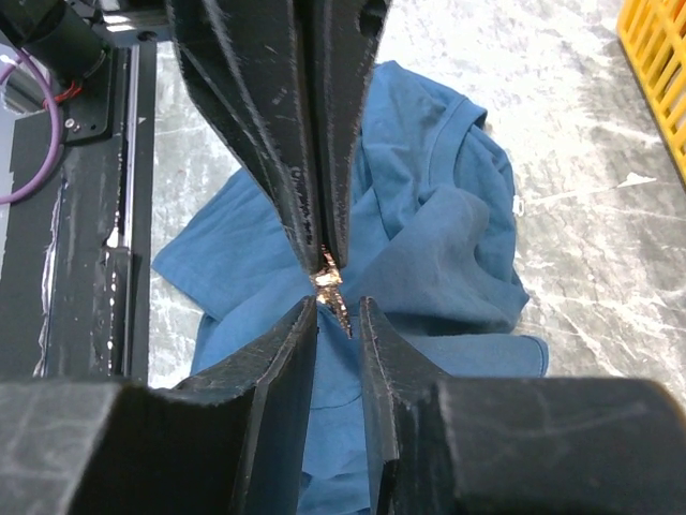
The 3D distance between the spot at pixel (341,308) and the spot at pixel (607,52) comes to 37.9cm.
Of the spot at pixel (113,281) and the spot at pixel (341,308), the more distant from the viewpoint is the spot at pixel (113,281).
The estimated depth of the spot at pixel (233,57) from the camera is 9.3cm.
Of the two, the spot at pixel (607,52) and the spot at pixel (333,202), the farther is the spot at pixel (607,52).
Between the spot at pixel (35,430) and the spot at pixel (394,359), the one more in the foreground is the spot at pixel (35,430).
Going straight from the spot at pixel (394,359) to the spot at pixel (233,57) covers 7.5cm.
